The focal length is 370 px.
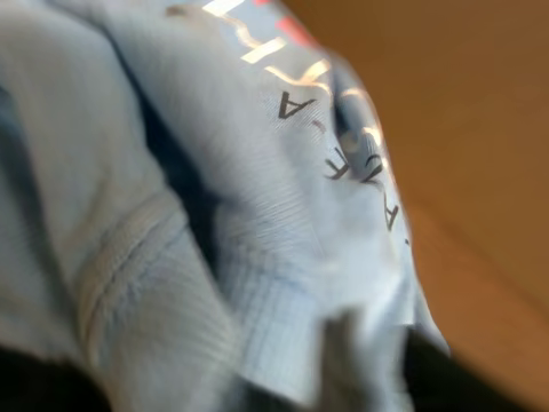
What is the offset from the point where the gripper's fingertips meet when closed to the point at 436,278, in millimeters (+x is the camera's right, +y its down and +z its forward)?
(187, 50, 330)

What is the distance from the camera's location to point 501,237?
16.32 inches

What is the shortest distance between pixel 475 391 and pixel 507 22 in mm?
245

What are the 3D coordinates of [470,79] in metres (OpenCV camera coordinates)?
(0.145, -0.094, 0.273)

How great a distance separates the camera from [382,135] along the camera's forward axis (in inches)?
14.74

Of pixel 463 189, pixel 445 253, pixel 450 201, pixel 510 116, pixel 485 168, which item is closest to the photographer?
pixel 510 116

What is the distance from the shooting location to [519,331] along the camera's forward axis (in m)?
0.470

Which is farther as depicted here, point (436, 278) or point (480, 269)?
point (480, 269)

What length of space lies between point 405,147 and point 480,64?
0.395ft

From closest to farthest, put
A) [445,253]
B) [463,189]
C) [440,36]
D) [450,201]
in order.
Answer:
[440,36] < [463,189] < [450,201] < [445,253]

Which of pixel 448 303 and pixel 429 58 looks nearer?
pixel 429 58

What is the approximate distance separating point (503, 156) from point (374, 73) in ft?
0.434

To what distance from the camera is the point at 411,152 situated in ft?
1.225

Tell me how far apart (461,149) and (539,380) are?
349 mm

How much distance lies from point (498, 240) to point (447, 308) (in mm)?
97

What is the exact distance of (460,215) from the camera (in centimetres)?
42.1

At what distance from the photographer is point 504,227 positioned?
398 mm

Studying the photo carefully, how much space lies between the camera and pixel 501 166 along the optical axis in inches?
12.88

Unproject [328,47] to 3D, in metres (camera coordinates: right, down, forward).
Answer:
(0.046, -0.135, 0.317)

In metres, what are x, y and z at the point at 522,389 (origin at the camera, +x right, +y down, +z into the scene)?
(0.306, 0.227, 0.452)

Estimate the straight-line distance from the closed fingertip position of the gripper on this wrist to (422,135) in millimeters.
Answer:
304

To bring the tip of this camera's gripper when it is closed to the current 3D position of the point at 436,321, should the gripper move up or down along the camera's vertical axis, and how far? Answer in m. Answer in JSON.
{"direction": "down", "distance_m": 0.095}

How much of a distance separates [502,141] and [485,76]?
0.067 meters

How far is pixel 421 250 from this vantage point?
42.3 cm

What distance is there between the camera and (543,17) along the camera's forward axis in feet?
0.708

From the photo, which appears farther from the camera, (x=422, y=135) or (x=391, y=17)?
(x=422, y=135)
